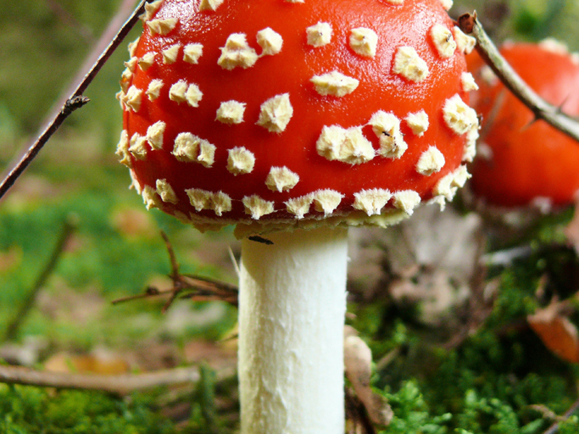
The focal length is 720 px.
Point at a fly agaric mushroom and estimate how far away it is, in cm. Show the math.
Pixel: (535, 144)
Edge pixels: (523, 205), (548, 39)
Span in pixels = √((548 - 523)² + (205 - 39)²) = 168 px
Physical span ≈ 5.4 cm
Depth = focal length · physical span / span in pixels = 720 · 5.4 / 168 = 23.1 cm
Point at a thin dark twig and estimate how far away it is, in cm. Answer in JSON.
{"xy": [562, 417], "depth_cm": 16.5}
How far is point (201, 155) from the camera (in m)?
0.12
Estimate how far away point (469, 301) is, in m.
0.21
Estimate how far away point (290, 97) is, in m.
0.12
